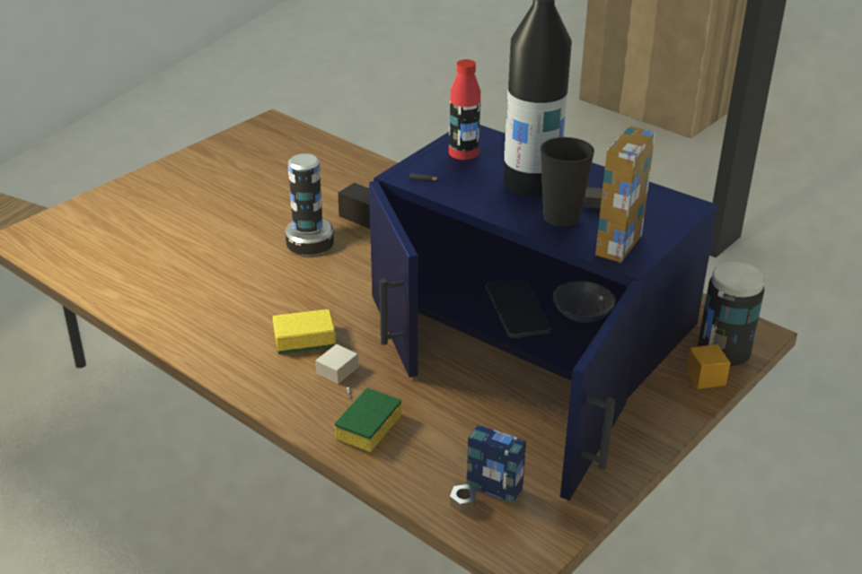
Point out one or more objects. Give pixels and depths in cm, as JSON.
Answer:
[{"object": "can", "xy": [305, 193], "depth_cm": 193.6}, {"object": "jar", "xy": [733, 310], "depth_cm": 168.0}]

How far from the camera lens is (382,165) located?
7.434 ft

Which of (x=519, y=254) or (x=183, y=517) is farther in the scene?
(x=183, y=517)

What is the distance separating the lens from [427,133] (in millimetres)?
4088

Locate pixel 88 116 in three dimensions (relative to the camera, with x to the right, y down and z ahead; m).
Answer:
(-1.258, -0.628, 4.178)

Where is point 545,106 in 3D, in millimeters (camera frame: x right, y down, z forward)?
(165, -261, 1643)

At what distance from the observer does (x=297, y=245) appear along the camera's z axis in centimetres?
197.8

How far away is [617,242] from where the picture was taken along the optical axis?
156.5 cm

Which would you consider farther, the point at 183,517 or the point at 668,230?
the point at 183,517

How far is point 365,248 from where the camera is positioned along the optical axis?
6.608 ft

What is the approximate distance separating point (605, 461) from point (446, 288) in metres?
0.508

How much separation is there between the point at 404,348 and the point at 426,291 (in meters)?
0.187

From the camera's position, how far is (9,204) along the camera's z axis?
2762 millimetres

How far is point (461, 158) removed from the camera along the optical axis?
1821mm

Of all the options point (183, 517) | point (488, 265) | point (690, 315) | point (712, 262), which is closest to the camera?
point (690, 315)

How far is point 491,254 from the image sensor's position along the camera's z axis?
1.969 m

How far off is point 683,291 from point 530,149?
31.7cm

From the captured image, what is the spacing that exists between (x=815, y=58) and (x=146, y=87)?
2.690 m
